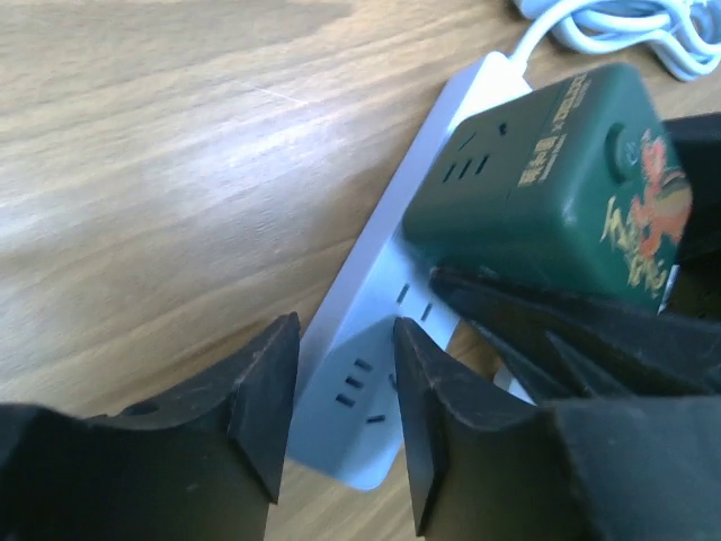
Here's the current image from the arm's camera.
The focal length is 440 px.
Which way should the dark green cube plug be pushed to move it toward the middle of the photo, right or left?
left
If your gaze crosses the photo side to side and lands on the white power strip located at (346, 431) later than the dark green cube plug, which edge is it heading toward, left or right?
left
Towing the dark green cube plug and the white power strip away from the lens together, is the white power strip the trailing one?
no
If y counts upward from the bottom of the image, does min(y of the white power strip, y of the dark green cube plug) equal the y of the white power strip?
yes
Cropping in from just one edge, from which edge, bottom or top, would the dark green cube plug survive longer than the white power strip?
bottom
